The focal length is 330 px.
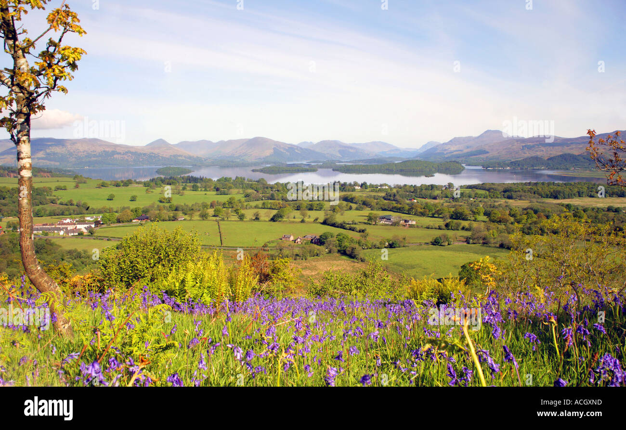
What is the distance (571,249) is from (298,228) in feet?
193

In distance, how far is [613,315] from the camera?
333cm

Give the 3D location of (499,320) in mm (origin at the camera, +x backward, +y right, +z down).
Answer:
(-3246, 1855, 1051)

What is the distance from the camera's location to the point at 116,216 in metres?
72.8

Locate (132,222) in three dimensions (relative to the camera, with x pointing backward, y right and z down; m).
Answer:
(-73.06, -40.45, 1.62)

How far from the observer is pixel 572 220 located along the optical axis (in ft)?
50.1

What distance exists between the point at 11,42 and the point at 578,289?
25.8ft

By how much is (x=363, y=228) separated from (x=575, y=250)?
2272 inches

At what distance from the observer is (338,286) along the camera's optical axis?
22609 mm

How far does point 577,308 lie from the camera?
3586 mm

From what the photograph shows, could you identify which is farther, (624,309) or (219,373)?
(624,309)

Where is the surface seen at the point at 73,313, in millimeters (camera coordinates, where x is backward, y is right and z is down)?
(-3293, -2422, 993)

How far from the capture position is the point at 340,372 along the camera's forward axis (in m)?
2.31

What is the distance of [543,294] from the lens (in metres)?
4.36

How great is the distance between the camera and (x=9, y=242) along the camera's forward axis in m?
31.0

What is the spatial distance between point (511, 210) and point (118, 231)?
85.3 m

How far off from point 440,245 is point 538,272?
4869cm

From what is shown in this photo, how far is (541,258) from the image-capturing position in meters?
16.0

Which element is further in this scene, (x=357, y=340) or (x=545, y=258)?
(x=545, y=258)

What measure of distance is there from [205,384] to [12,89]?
3.79 metres

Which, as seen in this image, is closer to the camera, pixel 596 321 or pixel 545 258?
pixel 596 321
